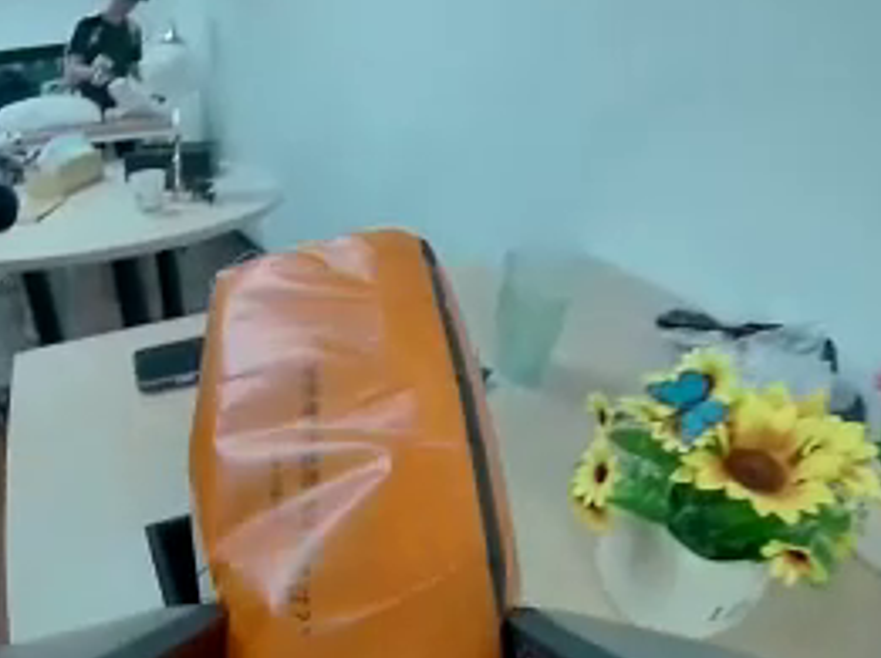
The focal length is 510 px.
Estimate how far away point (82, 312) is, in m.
1.670
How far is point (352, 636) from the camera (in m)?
0.076
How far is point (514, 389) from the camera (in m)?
0.553
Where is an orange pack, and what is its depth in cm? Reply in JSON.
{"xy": [345, 450], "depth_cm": 9.6}
